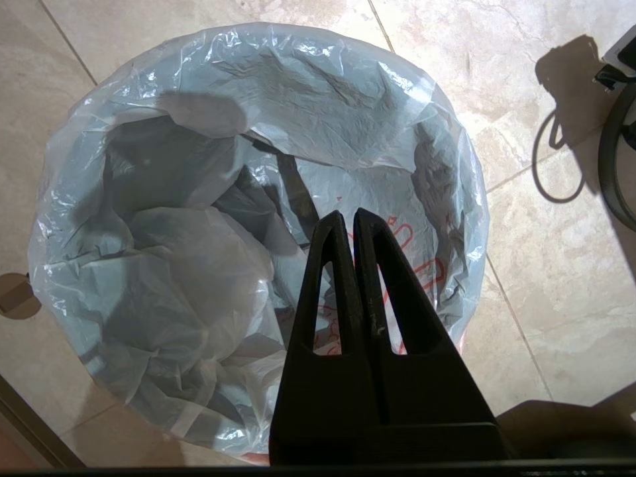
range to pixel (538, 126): 52.9 centimeters
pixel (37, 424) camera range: 54.5 centimeters
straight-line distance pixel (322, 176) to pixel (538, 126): 32.9 centimeters
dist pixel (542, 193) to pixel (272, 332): 40.8 centimeters
